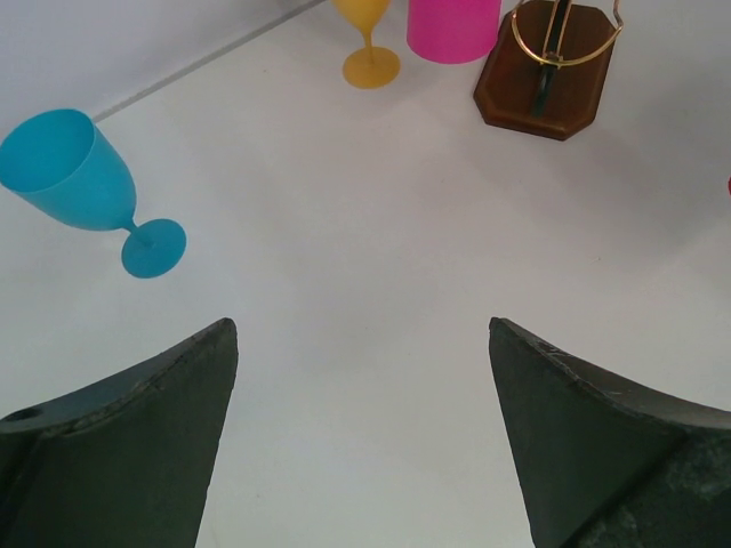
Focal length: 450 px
How far is the spot at pixel (442,239) from me, looking through this camera?
1: 24.5 centimeters 2: 45.9 centimeters
2
What distance is the spot at pixel (603,78) from the camera at?
1: 51.4 centimeters 2: 76.1 centimeters
1
what is distance of the spot at pixel (548,78) to the camera
1: 77.5 centimeters 2: 125.0 centimeters 3: 201.7 centimeters 4: 48.0 centimeters
4
The spot at pixel (615,187) or the spot at pixel (632,441): which one is nearer the camera?
1: the spot at pixel (615,187) 2: the spot at pixel (632,441)
2
Quick check: how far is the spot at pixel (615,517) from the spot at pixel (603,78)?
1: 175.2 centimeters 2: 56.6 centimeters 3: 99.6 centimeters
2
Give an estimate of the distance between the spot at pixel (548,78) and the spot at pixel (632,441).
1: 102.2 centimeters 2: 50.0 centimeters
2
Using depth, how far is the spot at pixel (442,239) from the spot at pixel (403,414)?
1: 11.0 centimeters 2: 29.5 centimeters 3: 18.0 centimeters
3
Along the viewing direction, how far away is the spot at pixel (403,414)?
1: 18.2 centimeters 2: 8.4 centimeters 3: 39.3 centimeters
3
